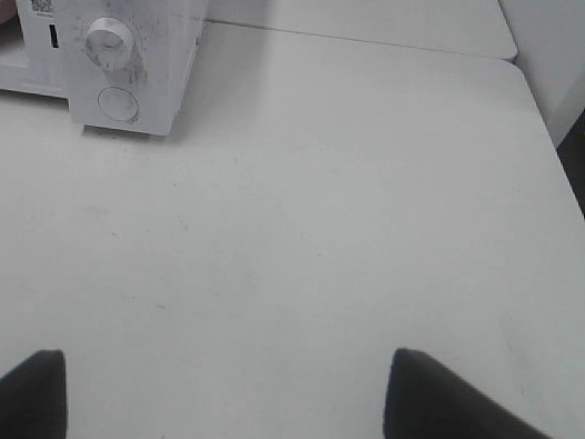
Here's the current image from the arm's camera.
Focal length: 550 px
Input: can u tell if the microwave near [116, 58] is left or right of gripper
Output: left
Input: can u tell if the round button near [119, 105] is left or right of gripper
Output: left
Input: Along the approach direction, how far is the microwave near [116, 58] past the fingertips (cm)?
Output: approximately 36.5 centimetres
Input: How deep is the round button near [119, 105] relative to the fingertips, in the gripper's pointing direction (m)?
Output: approximately 0.408 metres
